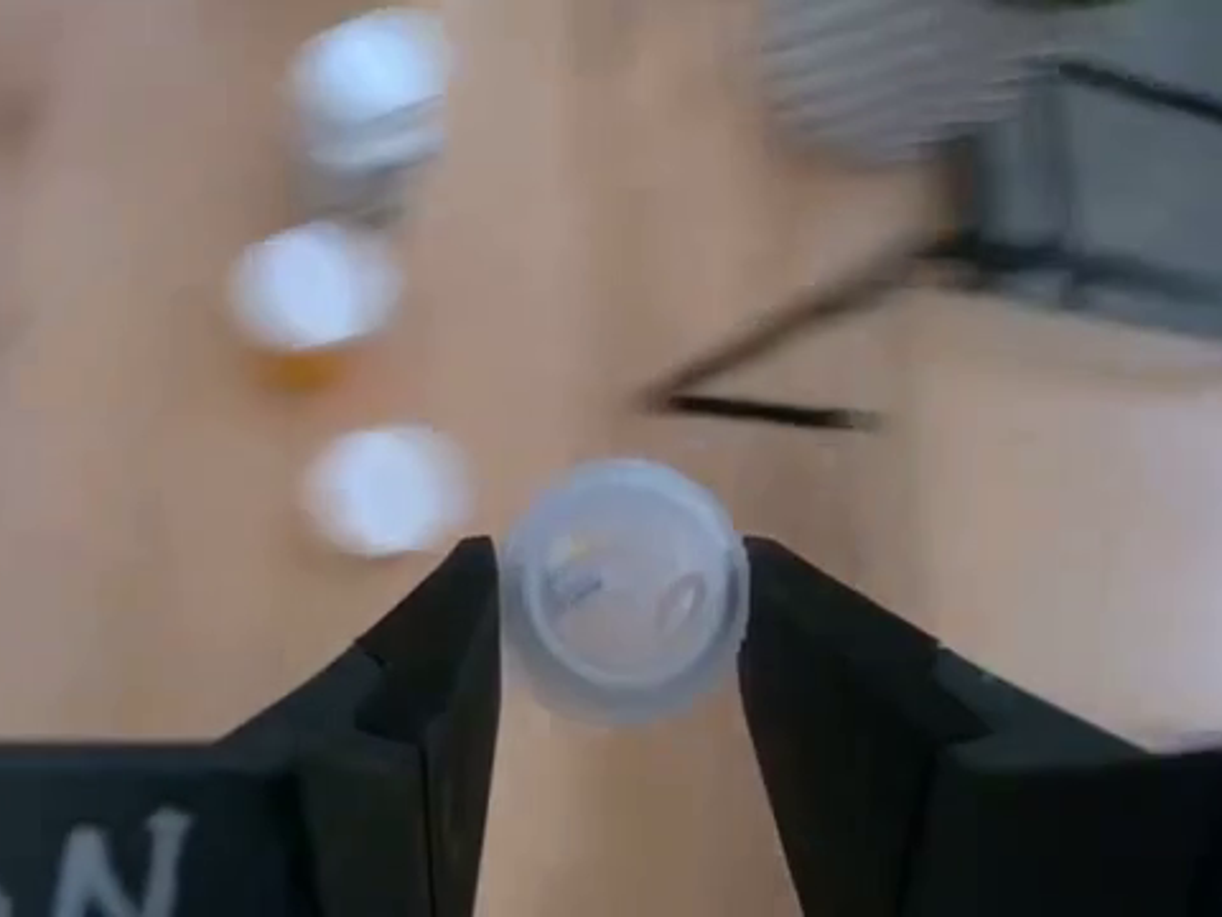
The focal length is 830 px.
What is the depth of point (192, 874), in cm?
3.7
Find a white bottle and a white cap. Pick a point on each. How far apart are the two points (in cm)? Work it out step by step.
White bottle: at (372, 64), depth ≈ 28.8 cm
White cap: at (316, 276), depth ≈ 28.0 cm
Difference across the image ≈ 7.8 cm
Depth difference = 28.8 − 28.0 = 0.8 cm
Distance = √(difference across the image² + depth difference²) = √(7.8² + 0.8²) = 7.8 cm
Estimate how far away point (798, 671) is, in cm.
8.7
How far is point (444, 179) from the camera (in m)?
0.380
